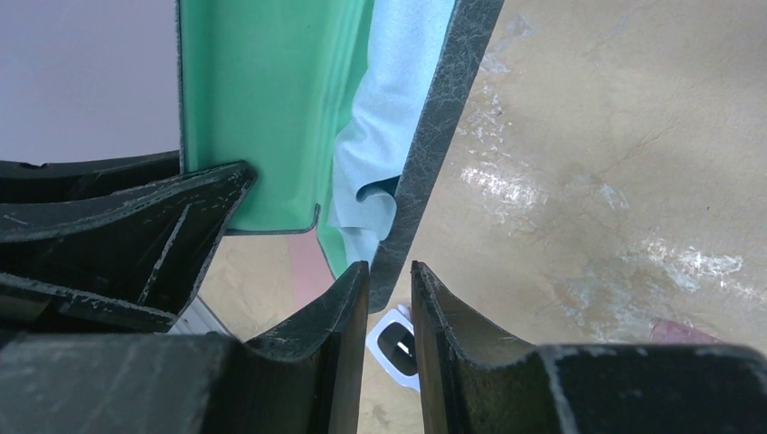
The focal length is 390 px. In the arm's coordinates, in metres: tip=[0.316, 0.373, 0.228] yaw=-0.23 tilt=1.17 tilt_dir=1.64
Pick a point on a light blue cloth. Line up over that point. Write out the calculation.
Light blue cloth: at (408, 26)
Spot straight below the gripper: (534, 310)
Offset right in the picture ≈ 0.030 m (measured parallel to the ground, though from here the point appears left of the landing spot)
Offset up in the picture ≈ 0.084 m
Picture right, in the arm's axes = (cos(yaw), sin(yaw)) = (cos(-0.23), sin(-0.23)) = (0.974, -0.228)
Picture up, in the arm's axes = (-sin(yaw), cos(yaw)) = (0.228, 0.974)
Move = offset right * picture right + offset up * picture up = 0.030 * (0.974, -0.228) + 0.084 * (0.228, 0.974) = (0.048, 0.075) m
New position = tip + move = (0.316, 0.373) + (0.048, 0.075) = (0.364, 0.448) m
Length of the move = sqrt(0.048^2 + 0.075^2) = 0.089 m
Lined up before moving (within 0.02 m)? 0.089 >= 0.02, so no
